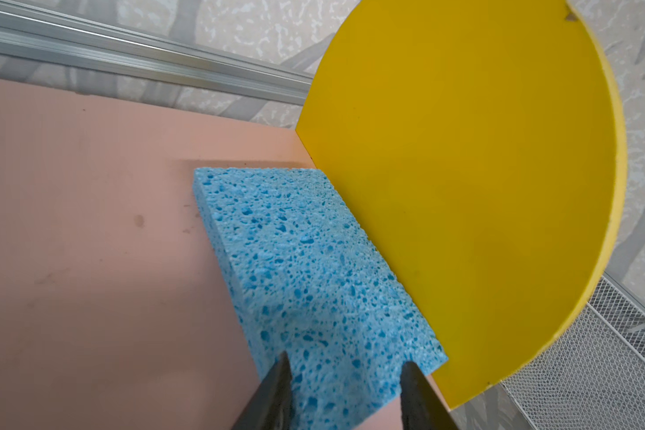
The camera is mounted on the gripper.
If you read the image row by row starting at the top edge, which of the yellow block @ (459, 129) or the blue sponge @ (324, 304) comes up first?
the yellow block

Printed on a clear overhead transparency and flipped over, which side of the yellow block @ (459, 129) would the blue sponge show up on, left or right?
right

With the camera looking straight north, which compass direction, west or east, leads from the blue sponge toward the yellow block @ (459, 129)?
east

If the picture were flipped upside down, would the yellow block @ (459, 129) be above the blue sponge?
no

